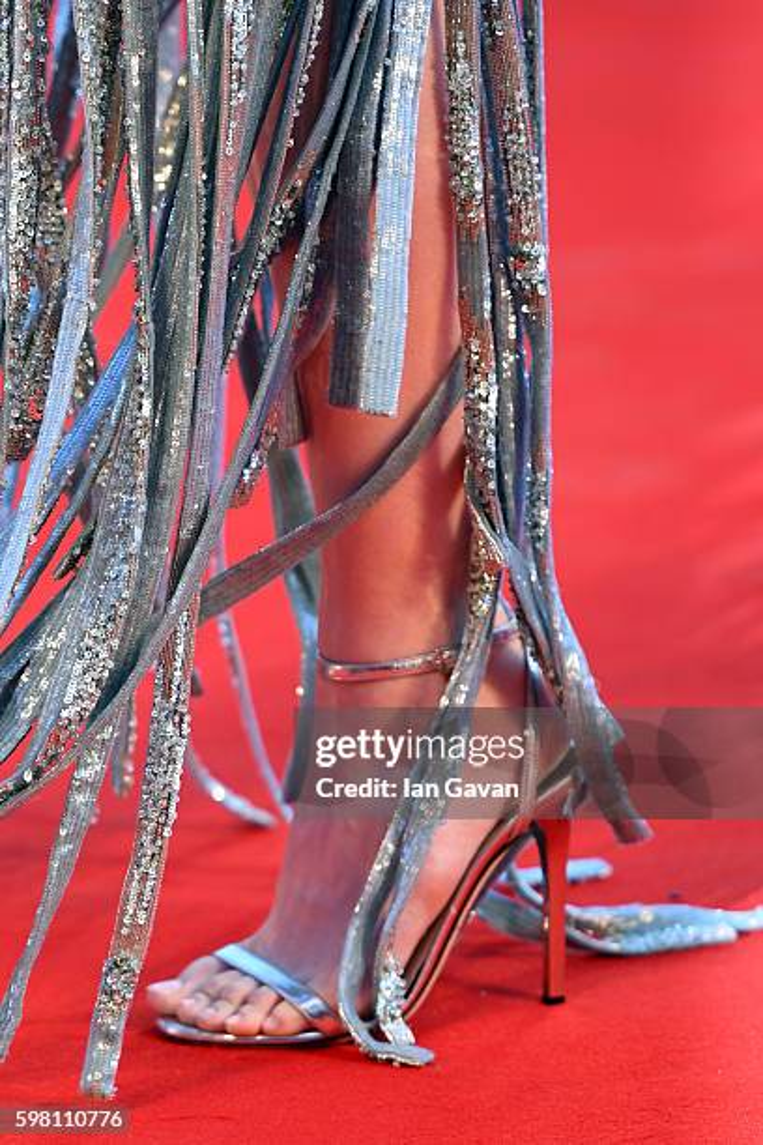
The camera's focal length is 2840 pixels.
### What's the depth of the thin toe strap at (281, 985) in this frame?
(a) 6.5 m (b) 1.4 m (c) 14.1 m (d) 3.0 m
b

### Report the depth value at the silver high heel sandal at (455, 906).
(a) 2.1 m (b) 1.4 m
b

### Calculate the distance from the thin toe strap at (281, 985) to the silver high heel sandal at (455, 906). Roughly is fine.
0.1 m.

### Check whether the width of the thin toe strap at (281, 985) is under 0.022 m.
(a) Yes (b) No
a

